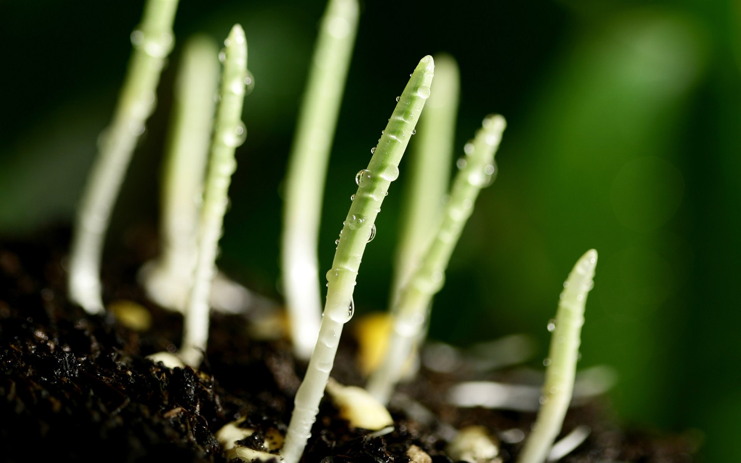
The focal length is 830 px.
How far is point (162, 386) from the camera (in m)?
0.070
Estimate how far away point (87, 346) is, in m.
0.074
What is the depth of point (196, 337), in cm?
8.1
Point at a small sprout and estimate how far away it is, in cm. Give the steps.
Pixel: (215, 193)
Opposite edges: (189, 365), (239, 27)
Size in pixels = √((239 - 189)² + (365 - 27)²) = 342 px
Real size ≈ 3.1 cm
Distance from the camera = focal length · real size / size in pixels = 830 · 3.1 / 342 = 7.5 cm
